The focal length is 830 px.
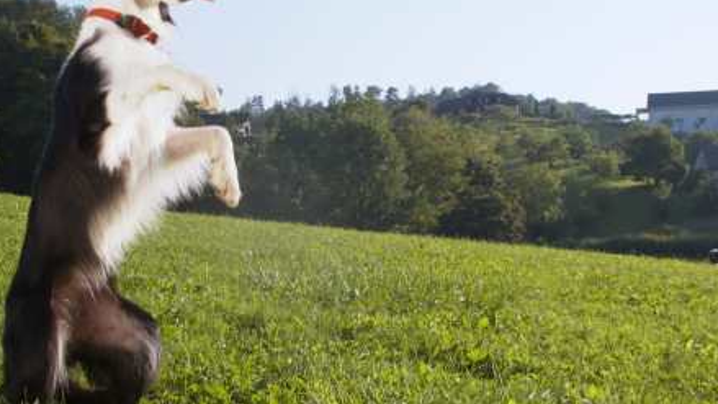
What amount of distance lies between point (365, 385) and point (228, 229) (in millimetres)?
9813

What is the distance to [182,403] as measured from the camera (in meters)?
4.30

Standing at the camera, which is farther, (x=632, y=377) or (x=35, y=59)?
(x=35, y=59)

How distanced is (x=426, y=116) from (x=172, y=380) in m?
62.3

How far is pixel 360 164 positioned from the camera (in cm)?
5112

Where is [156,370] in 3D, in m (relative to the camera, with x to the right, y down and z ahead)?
(-0.94, 0.78, 3.80)

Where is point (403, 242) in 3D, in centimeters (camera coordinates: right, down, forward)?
(78, 73, 1483)

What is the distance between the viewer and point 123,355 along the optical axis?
12.1ft

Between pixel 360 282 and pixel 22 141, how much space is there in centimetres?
2991

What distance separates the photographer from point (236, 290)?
25.1ft

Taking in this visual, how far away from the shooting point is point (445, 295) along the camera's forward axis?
8076 millimetres

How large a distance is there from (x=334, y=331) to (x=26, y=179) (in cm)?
3168

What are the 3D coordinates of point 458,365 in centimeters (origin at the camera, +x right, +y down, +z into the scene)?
(69, 113, 575)

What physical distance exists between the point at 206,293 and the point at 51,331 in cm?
401

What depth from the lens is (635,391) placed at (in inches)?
207

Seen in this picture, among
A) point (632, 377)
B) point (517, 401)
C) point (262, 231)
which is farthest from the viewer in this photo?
point (262, 231)

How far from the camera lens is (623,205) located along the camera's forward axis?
2926 inches

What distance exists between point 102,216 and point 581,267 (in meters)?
9.35

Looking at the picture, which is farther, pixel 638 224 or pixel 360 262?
pixel 638 224

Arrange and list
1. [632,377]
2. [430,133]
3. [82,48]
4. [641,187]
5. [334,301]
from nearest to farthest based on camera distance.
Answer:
[82,48] < [632,377] < [334,301] < [430,133] < [641,187]

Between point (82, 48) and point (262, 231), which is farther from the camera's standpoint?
point (262, 231)

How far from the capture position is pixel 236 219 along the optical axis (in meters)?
17.8

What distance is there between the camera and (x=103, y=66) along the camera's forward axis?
10.7 ft
